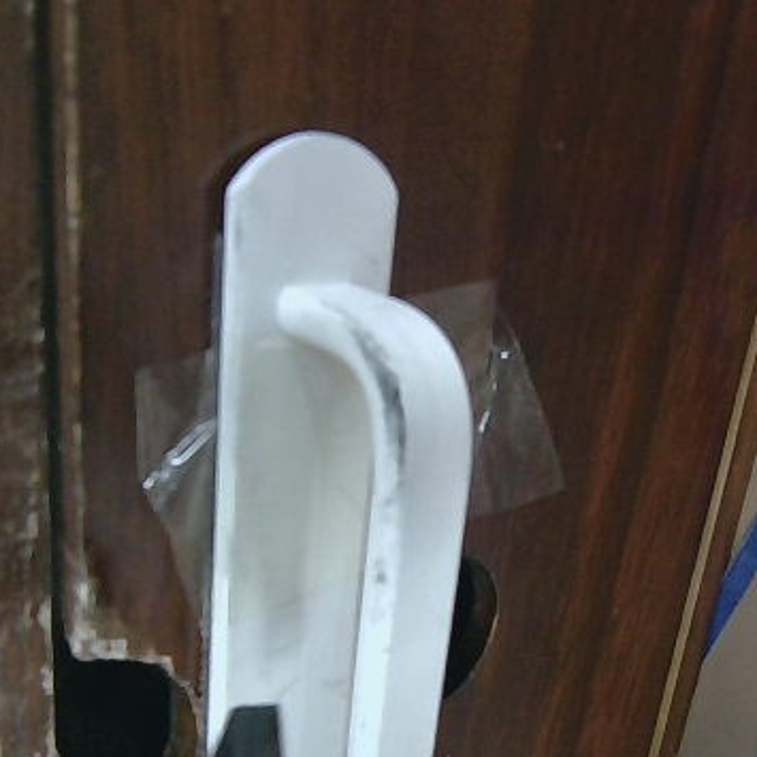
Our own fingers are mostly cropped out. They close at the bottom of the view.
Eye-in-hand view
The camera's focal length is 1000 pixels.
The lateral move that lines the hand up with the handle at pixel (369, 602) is 0.02 meters left.
